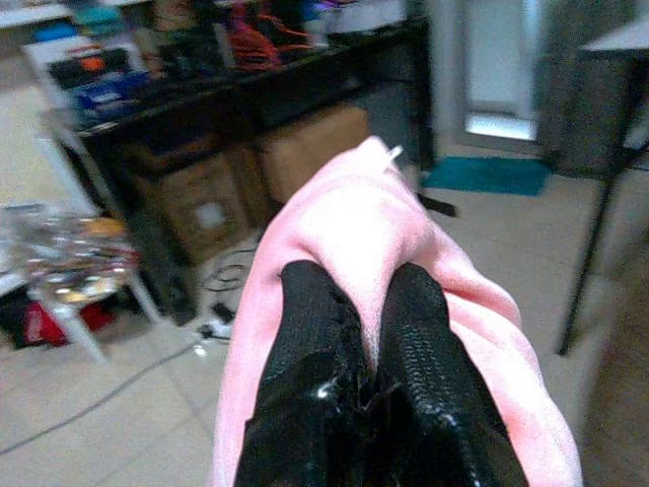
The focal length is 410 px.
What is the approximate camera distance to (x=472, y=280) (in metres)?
0.123

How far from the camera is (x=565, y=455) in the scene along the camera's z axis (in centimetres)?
9.2

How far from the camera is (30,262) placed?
114.9cm

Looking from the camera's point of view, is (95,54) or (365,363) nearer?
(365,363)

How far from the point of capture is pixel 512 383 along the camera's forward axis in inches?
4.01

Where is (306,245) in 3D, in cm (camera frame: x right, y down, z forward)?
(-0.4, 0.1, 9.1)

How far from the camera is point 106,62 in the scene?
1.362m

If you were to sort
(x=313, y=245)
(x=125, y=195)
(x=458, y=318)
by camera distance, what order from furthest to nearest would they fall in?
1. (x=125, y=195)
2. (x=458, y=318)
3. (x=313, y=245)

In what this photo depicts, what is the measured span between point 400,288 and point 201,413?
1.122 m

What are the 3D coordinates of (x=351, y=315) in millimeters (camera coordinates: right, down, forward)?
(4, 13, 71)

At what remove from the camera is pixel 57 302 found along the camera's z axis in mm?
1153

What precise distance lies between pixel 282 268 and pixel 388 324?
3.3 centimetres

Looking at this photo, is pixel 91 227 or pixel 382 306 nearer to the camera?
pixel 382 306

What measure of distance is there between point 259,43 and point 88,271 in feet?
2.546

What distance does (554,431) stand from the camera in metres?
0.095

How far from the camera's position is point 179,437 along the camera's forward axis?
1014 mm

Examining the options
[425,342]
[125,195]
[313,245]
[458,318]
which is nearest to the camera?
[425,342]

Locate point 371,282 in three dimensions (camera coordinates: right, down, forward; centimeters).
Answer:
(0.9, 0.8, 7.7)

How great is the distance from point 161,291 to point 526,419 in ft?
4.340

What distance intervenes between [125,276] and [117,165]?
0.318 meters

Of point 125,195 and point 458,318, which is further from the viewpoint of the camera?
point 125,195

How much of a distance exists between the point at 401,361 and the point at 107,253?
1.275 meters

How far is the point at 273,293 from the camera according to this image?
9.6cm
